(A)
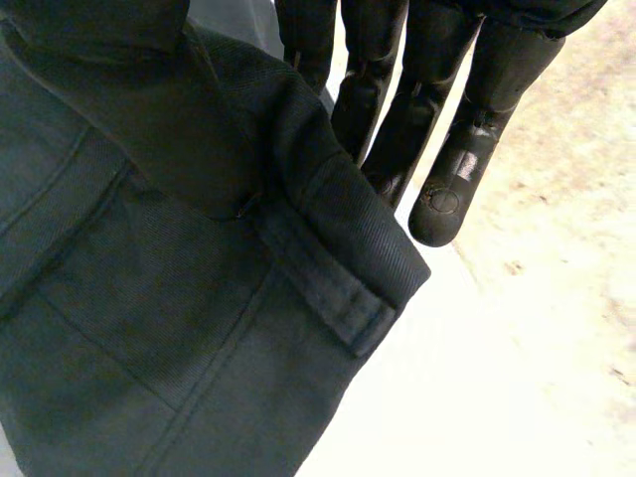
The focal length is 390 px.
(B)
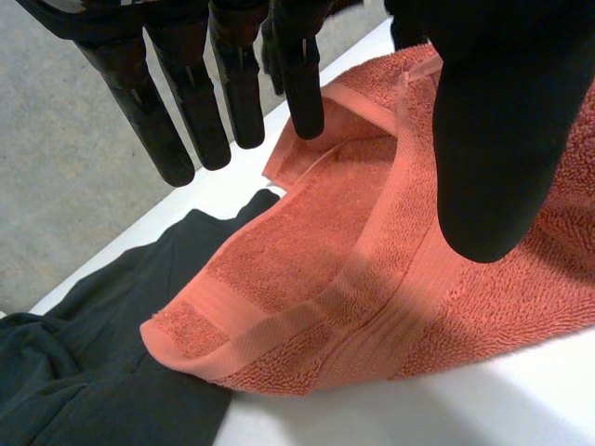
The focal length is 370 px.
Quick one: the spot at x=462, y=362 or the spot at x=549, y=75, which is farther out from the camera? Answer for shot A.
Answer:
It would be the spot at x=549, y=75.
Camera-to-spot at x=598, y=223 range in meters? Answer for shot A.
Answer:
It's about 0.590 m away.
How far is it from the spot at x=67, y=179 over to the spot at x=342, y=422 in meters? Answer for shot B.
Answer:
approx 0.668 m
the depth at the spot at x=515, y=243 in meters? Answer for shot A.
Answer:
It's about 0.656 m away.
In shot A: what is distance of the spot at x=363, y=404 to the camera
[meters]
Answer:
It's roughly 0.293 m from the lens.
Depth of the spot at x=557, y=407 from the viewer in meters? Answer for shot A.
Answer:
The depth is 0.627 m.
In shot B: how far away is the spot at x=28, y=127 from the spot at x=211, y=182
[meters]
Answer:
Around 0.323 m, point to point.
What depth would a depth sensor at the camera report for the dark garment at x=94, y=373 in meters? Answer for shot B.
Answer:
Close to 0.305 m.
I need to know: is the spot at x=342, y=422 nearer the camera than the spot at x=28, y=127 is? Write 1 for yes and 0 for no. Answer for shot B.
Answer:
1
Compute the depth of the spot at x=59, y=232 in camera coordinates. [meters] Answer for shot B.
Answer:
That's 0.670 m.
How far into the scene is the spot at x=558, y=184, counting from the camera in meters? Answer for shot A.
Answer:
About 0.618 m.
